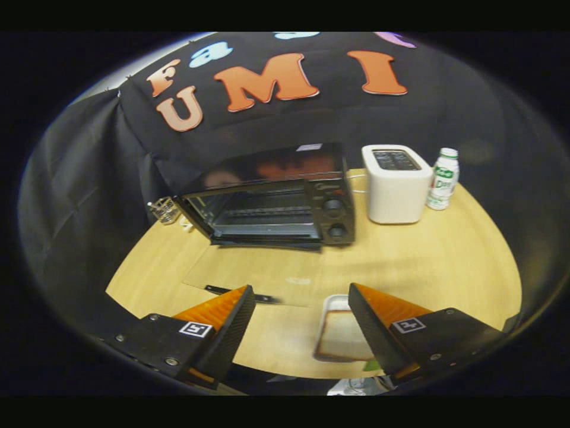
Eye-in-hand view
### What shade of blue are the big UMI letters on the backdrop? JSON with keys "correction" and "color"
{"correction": "the UMI letters are not blue", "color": "orange"}

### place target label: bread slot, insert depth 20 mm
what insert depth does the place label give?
20 mm

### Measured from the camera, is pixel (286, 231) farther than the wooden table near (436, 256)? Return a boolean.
True

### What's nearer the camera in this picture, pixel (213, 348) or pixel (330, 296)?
Pixel (213, 348).

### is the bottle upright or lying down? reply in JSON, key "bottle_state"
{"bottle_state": "upright"}

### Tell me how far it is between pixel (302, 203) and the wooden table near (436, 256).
34.5cm.

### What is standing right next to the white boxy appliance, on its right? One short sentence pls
A white bottle with a green cap is next to it.

